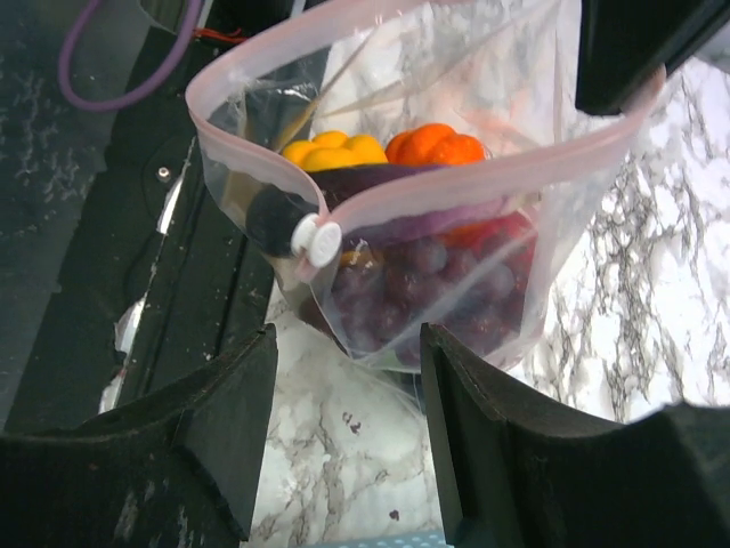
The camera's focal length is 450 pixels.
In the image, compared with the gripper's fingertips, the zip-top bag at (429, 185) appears higher.
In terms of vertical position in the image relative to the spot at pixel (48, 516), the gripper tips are further up.
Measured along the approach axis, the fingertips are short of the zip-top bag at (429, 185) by 2.8 centimetres.
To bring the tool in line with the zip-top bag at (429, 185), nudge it right.
